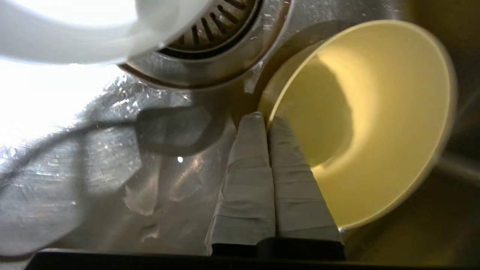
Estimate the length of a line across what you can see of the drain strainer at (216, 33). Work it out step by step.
Physical span: about 2.2 cm
Edges: (202, 17), (229, 47)
Apparent span = sqrt((229 - 202)^2 + (47 - 17)^2) = 40 px
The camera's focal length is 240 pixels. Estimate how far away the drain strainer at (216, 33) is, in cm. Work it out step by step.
Distance from the camera = focal length * physical span / apparent span = 240 * 2.2 / 40 = 13.2 cm
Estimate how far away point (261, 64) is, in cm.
16.5
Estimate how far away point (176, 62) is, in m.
0.14
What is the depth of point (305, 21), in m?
0.15
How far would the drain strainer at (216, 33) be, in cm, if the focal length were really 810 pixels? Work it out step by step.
Distance from the camera = focal length * physical span / apparent span = 810 * 2.2 / 40 = 44.6 cm
